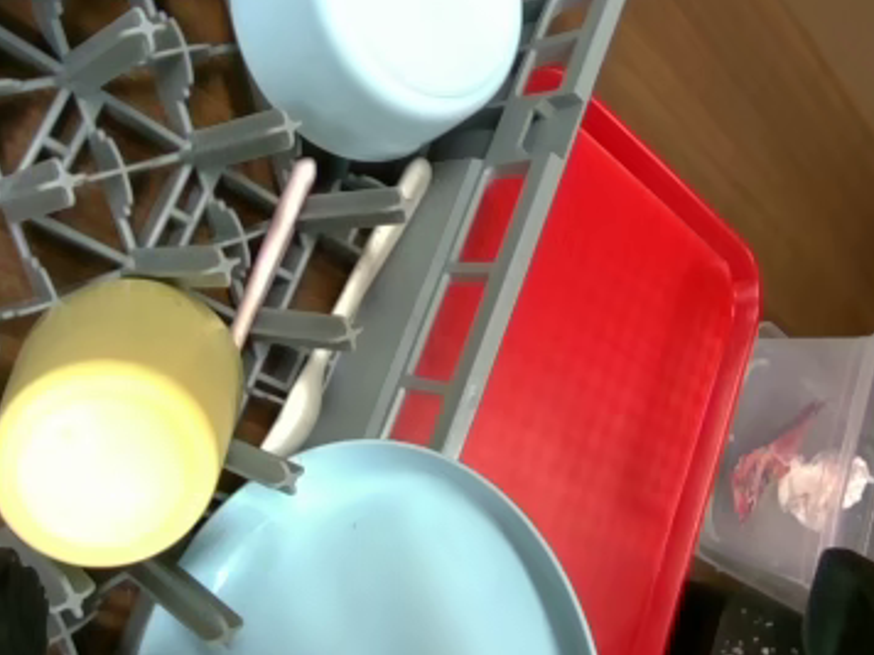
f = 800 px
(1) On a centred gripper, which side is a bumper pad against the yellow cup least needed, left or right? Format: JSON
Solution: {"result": "right"}
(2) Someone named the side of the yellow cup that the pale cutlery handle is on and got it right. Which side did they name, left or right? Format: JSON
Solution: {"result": "right"}
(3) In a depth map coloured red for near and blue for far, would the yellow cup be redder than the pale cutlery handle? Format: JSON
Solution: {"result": "yes"}
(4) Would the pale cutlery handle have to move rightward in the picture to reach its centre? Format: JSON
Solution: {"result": "yes"}
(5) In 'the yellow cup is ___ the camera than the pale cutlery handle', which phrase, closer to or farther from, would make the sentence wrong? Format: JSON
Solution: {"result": "farther from"}
